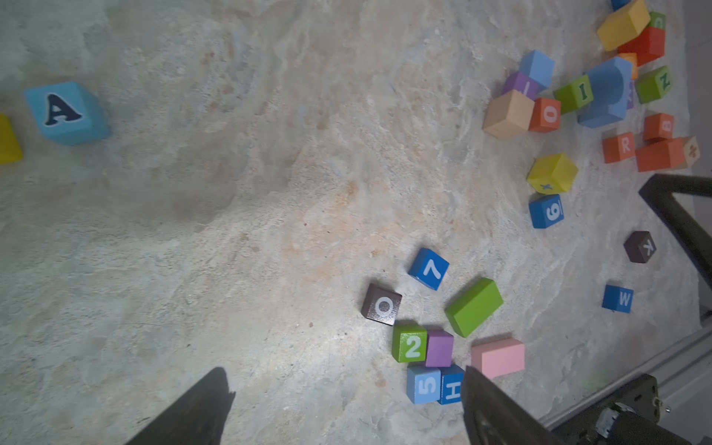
- How long is the block near (x=478, y=303) in reality?
Options: 34 millimetres | 113 millimetres | 62 millimetres
- 62 millimetres
- For the log: distance between the plain yellow cube near (x=624, y=25) and the block near (x=478, y=303)?
Options: 213 millimetres | 355 millimetres
- 355 millimetres
- How far away from the viewer does the block near (x=478, y=303) sit?
Options: 361 millimetres | 506 millimetres | 257 millimetres
- 257 millimetres
